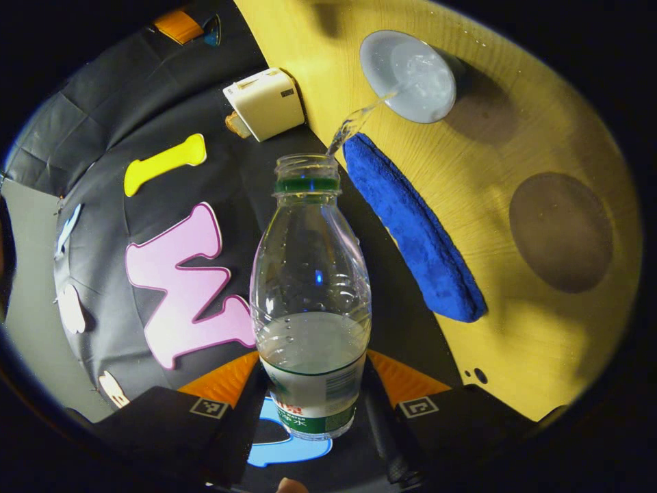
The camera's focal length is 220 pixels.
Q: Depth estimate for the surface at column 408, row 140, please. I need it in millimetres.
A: around 210 mm
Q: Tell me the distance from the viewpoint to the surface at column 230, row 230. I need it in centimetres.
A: around 43.6 cm
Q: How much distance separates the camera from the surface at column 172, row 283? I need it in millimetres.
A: around 385 mm
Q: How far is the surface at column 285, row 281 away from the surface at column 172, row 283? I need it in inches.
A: around 17.2 in
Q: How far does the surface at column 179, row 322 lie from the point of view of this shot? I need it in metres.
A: around 0.361 m
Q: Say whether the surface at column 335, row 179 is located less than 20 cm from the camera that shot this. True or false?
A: true
